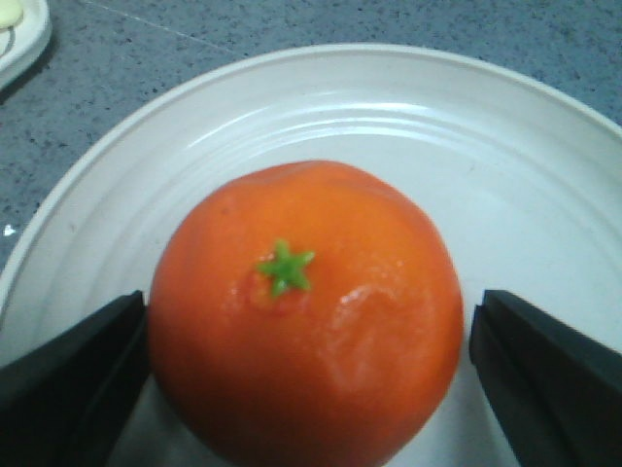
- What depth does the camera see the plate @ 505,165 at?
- 0.166 m
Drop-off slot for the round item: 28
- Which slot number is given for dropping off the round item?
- The round item should go in slot 28.
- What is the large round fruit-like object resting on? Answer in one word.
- Plate
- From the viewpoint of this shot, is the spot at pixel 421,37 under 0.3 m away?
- yes
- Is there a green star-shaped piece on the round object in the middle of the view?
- Yes, there is.
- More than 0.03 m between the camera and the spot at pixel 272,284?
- yes
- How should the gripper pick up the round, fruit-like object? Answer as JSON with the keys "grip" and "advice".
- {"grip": "gentle", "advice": "Close the fingers evenly on opposite sides of its widest part, then lift slowly so it does not roll or slip."}
